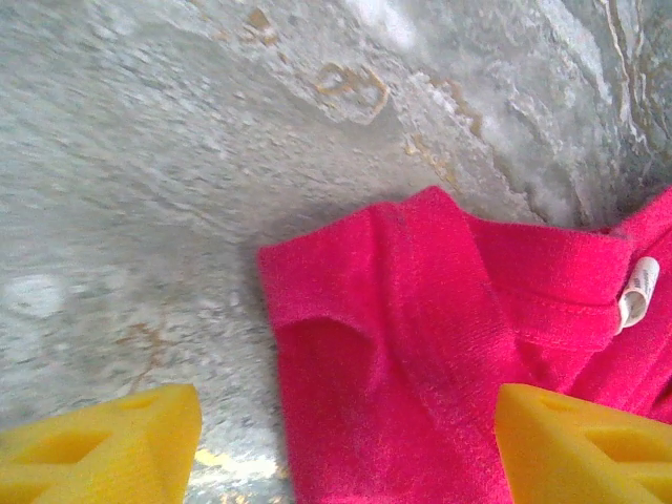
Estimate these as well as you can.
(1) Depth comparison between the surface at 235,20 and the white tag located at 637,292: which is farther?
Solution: the white tag located at 637,292
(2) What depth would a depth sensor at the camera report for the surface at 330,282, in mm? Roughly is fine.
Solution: 113mm
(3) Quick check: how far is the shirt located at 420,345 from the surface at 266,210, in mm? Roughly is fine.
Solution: 57mm
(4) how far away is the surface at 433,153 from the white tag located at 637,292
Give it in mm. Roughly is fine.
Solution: 75mm
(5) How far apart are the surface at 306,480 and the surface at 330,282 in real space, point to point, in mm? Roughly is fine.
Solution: 58mm
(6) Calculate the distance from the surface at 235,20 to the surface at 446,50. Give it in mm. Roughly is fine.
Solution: 63mm
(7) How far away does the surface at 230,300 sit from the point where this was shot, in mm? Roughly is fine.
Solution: 110mm
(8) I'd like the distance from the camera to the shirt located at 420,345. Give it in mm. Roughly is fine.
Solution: 117mm
